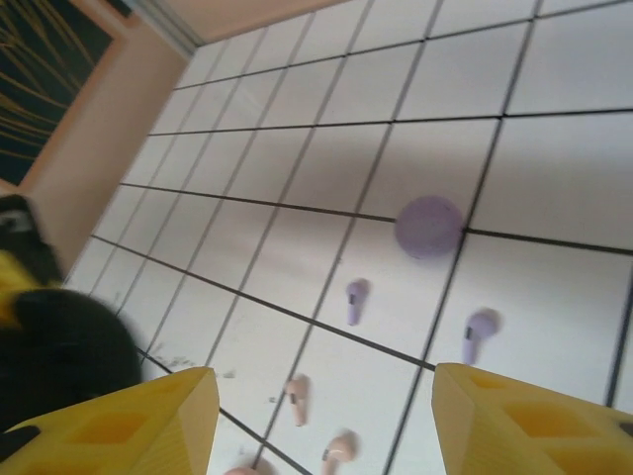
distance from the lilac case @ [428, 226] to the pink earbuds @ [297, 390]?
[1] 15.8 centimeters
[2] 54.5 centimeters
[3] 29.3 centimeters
[1] 15.8 centimeters
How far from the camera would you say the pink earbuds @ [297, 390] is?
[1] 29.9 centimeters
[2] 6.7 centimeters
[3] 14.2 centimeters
[1] 29.9 centimeters
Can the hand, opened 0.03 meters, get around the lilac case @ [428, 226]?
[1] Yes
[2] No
[2] No
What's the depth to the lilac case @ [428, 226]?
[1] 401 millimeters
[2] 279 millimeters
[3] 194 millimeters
[2] 279 millimeters
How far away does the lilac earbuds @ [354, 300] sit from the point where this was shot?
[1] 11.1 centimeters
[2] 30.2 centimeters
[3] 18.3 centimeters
[2] 30.2 centimeters
